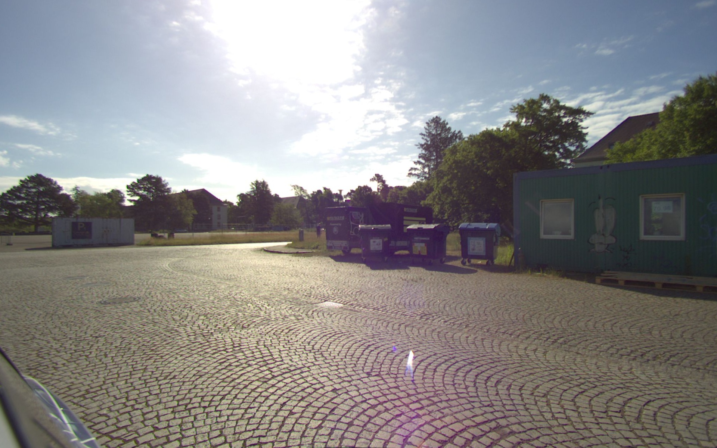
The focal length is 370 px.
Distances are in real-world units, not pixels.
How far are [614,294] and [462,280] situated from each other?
3424 mm

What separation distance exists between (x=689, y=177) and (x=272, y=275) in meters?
11.6

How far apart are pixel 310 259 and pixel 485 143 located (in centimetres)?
2278

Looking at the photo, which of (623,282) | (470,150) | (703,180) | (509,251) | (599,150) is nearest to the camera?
(623,282)

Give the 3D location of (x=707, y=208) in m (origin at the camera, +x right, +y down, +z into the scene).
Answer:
(8.55, -0.34, 8.99)

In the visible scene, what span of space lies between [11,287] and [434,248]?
40.5ft

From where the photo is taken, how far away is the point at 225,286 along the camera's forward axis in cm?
991

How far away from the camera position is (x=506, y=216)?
3108cm

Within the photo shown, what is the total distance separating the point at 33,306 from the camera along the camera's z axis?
23.7 ft

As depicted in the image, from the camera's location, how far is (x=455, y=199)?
108 ft

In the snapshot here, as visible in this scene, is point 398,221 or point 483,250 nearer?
point 483,250

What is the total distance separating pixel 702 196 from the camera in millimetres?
9033

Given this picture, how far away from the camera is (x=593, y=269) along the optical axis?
34.4ft

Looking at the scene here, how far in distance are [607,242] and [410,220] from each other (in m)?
8.18

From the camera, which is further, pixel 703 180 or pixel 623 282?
pixel 703 180

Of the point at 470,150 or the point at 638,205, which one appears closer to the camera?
the point at 638,205

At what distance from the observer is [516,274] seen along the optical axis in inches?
430

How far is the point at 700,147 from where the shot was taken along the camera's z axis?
26.2 metres

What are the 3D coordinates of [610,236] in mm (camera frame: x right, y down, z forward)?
(7058, 353, 10232)

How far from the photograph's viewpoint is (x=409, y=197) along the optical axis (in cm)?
7723

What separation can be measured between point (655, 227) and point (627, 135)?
6340 centimetres

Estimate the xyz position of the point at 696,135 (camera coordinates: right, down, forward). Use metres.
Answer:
(24.76, -6.12, 26.89)

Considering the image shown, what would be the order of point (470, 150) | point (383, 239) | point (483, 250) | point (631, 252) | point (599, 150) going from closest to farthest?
point (631, 252), point (483, 250), point (383, 239), point (470, 150), point (599, 150)
